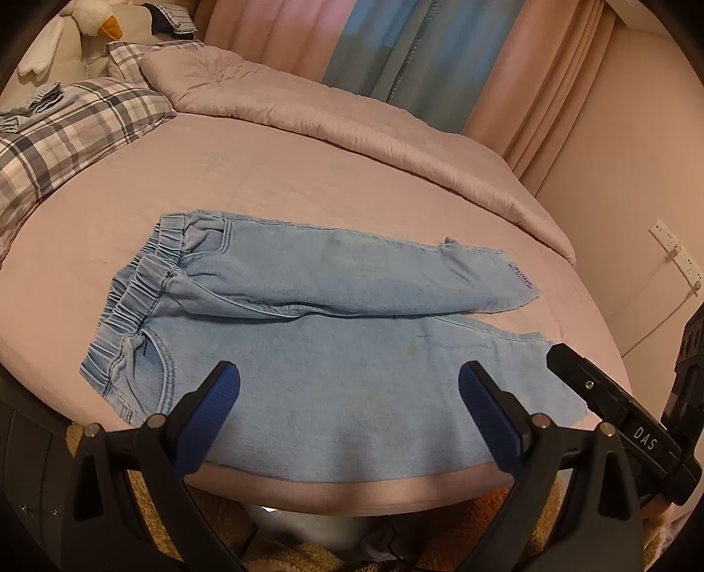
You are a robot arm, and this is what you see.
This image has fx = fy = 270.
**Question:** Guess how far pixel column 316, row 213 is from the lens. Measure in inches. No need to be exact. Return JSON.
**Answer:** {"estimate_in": 16}

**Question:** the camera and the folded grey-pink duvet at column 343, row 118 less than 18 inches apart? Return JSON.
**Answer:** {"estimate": false}

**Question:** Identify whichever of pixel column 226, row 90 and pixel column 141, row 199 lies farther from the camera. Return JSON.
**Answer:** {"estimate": "pixel column 226, row 90"}

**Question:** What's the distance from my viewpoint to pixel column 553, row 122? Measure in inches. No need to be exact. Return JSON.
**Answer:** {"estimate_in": 43}

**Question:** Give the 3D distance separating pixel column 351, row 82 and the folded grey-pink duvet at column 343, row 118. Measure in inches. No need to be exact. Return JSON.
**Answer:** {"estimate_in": 29}

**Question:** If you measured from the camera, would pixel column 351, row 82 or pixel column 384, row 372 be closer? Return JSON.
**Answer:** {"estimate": "pixel column 384, row 372"}

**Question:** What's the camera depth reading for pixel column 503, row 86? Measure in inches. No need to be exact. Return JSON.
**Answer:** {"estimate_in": 40}

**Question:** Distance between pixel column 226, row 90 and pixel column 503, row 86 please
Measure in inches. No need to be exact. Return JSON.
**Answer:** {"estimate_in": 55}

